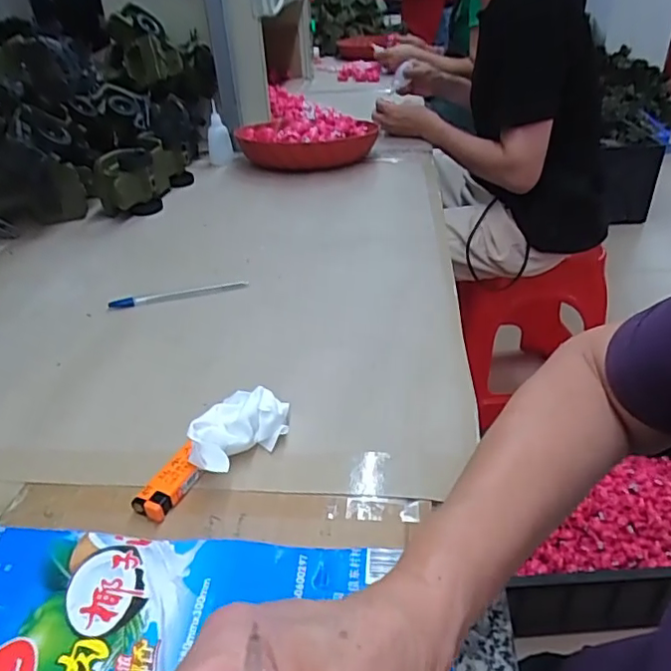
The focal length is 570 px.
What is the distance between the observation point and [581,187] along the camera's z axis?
1.068 meters

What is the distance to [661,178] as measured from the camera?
2.467 metres

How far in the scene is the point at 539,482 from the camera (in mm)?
293

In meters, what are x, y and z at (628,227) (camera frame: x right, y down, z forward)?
(1.221, -0.450, 2.374)

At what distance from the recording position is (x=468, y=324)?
4.020 ft

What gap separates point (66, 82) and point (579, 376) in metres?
0.654

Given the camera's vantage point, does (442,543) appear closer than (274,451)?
Yes

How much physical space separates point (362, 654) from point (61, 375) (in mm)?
395

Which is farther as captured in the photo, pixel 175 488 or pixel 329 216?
pixel 329 216

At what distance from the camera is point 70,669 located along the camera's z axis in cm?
28.4

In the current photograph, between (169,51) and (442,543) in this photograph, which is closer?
(442,543)

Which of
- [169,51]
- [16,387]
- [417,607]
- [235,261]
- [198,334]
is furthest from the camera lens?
[169,51]

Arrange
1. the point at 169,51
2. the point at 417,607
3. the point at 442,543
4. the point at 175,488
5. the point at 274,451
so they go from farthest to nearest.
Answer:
1. the point at 169,51
2. the point at 274,451
3. the point at 175,488
4. the point at 442,543
5. the point at 417,607

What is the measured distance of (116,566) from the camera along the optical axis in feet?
1.080

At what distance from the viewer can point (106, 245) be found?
2.314 feet

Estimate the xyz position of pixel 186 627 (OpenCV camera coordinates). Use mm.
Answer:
(-78, 154, 300)

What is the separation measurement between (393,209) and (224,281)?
0.270m

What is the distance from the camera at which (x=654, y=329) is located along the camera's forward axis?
32.2 cm

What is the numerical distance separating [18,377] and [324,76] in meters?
1.322

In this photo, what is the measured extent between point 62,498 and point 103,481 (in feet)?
0.088

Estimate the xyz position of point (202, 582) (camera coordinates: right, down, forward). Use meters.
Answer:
(-0.075, 0.139, 0.320)

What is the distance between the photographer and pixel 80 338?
21.14 inches

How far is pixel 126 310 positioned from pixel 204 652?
0.450 m
